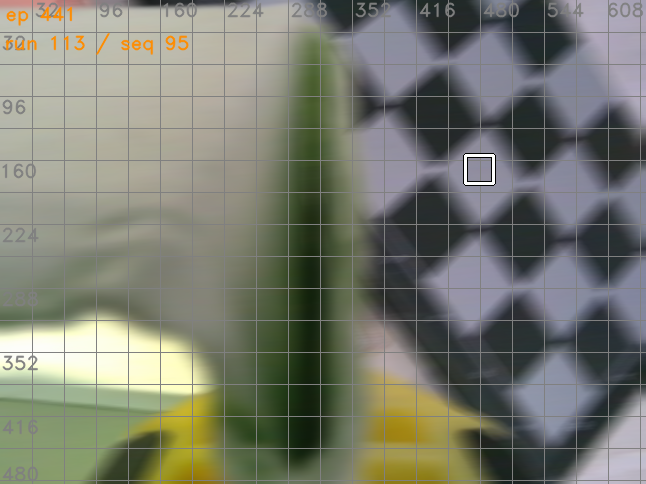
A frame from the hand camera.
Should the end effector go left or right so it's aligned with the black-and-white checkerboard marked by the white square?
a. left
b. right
b. right

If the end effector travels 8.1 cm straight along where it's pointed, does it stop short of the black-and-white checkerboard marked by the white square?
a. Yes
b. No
a. Yes

